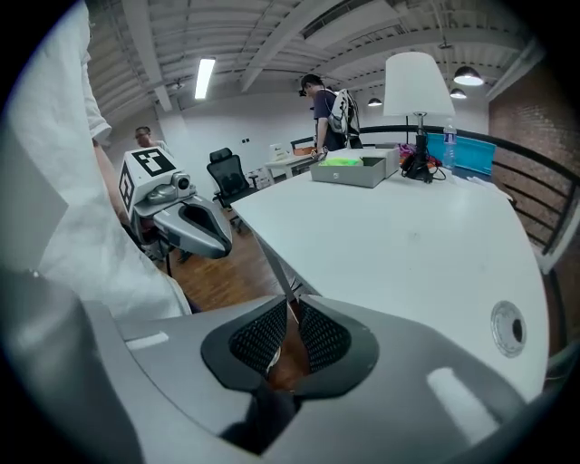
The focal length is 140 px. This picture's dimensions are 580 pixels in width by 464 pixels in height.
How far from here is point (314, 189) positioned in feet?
1.410

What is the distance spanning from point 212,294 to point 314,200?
1350 millimetres

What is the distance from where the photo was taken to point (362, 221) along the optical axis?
0.242m

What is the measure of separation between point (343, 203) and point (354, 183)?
11.6 centimetres

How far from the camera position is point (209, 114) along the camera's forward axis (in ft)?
8.106

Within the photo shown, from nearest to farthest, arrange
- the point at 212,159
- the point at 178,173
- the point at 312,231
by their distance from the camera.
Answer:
the point at 178,173 → the point at 312,231 → the point at 212,159

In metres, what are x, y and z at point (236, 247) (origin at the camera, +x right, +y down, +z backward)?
(-0.712, 0.239, -1.683)

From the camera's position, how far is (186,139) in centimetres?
240.6

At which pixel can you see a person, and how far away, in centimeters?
[325, 112], 90.4 centimeters

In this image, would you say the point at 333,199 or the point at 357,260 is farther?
the point at 333,199

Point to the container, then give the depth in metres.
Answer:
(354, 170), 0.354 metres

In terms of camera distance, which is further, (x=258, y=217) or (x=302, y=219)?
(x=258, y=217)

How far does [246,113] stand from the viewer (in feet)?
9.475

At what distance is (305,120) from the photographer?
3.610 m

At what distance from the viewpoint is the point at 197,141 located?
256.8cm

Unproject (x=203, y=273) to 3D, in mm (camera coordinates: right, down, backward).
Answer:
(-1041, 521, -1419)

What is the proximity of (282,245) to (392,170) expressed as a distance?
0.455m

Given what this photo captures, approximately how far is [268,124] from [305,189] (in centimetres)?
401.6

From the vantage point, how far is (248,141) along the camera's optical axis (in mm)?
3195
